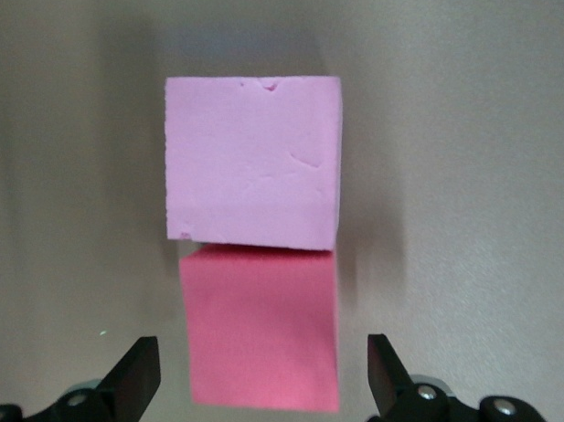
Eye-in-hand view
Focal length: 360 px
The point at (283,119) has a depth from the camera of 12 cm.
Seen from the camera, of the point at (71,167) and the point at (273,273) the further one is the point at (71,167).
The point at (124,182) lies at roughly 21 cm from the camera.
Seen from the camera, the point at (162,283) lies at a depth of 21 cm.
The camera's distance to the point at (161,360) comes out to 21 cm.
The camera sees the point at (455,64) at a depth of 16 cm.
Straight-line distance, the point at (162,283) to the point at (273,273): 11 cm.
